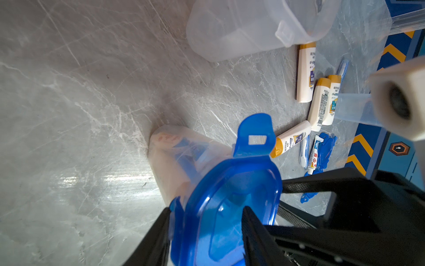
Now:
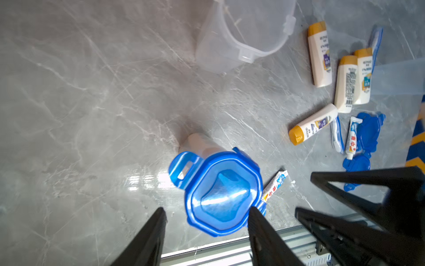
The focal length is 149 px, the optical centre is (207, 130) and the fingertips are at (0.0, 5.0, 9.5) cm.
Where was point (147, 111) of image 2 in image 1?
[102, 89]
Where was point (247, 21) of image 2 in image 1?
out of view
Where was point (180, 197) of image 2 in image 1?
[138, 216]
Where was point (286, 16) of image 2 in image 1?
out of view
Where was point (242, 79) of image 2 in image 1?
[234, 76]
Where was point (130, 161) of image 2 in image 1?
[60, 164]
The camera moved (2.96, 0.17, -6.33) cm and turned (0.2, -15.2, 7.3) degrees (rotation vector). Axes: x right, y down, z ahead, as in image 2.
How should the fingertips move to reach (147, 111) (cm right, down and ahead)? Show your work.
Same point in image 1: (102, 89)
Lens distortion: small
Without the rotation = (102, 89) rotated by (-0.2, 15.2, -7.3) degrees = (149, 105)
Disparity in y = 105 - 111 = -6 px, too small to triangulate
Depth by eye ~ 25.3 cm
Right of the camera ~ -10.3 cm
Down from the camera ~ -3.1 cm
From the fingertips = (right, down, depth) - fingertips = (-10.3, -3.1, 25.3) - (0.0, 5.0, 9.5) = (-10.3, -8.1, 15.8) cm
Would closing now pinch that exact spot? no
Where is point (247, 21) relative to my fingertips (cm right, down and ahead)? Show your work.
Same point in image 1: out of view, so can't triangulate
Depth by eye ~ 18.7 cm
Right of the camera ~ 4.9 cm
Down from the camera ~ -12.8 cm
From the fingertips = (right, down, depth) - fingertips = (4.9, -12.8, 18.7) - (0.0, 5.0, 9.5) = (4.9, -17.8, 9.2) cm
Would closing now pinch that exact spot? no
